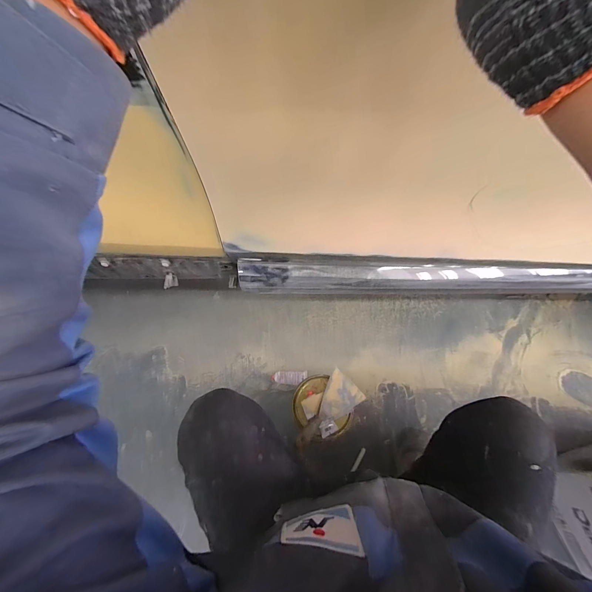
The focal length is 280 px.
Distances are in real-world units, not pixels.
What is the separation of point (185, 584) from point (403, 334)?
35.57 inches

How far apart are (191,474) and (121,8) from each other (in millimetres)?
530

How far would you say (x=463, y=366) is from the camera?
91.1 centimetres

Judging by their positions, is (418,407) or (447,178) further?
(418,407)

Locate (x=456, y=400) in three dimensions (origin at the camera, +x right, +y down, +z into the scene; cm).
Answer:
(48.4, 31.5, 85.9)

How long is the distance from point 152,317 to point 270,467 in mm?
762

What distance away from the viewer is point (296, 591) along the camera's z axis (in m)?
0.182

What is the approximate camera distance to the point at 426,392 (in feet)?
2.877

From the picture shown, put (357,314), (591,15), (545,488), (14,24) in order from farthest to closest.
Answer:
(357,314), (545,488), (591,15), (14,24)

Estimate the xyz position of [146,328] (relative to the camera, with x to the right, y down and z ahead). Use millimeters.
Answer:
(-528, 116, 1005)

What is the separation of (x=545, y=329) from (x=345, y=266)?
2.792ft

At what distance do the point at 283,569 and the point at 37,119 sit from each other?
284 mm

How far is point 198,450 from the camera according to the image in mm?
440

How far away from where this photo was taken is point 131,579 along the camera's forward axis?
158 mm

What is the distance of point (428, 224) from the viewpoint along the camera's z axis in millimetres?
434

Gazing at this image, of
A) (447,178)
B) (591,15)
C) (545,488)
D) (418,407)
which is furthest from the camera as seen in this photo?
(418,407)

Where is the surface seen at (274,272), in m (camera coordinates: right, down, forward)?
(-0.043, -0.046, 0.567)

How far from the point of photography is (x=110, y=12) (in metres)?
0.116

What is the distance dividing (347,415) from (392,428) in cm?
19.8

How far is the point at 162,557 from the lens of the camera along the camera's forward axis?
20.1 centimetres

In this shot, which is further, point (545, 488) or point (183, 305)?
point (183, 305)

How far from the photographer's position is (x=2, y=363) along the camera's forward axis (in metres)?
0.134

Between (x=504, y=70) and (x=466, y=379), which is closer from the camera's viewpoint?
(x=504, y=70)
